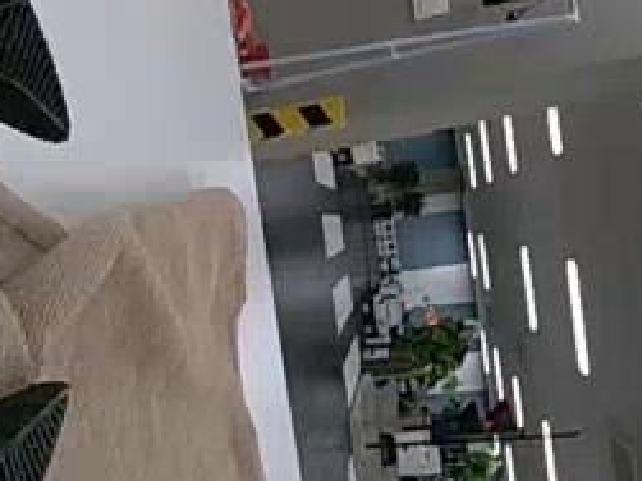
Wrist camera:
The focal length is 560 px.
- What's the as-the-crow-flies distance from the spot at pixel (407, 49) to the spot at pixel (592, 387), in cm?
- 525.6 centimeters
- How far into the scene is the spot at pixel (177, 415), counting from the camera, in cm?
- 34.5 centimeters
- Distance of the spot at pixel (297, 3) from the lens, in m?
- 2.130 meters
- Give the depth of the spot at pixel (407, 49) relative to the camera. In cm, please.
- 205.7 centimeters
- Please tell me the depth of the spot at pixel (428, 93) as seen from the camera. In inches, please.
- 81.5 inches
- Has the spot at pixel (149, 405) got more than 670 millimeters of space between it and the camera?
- No
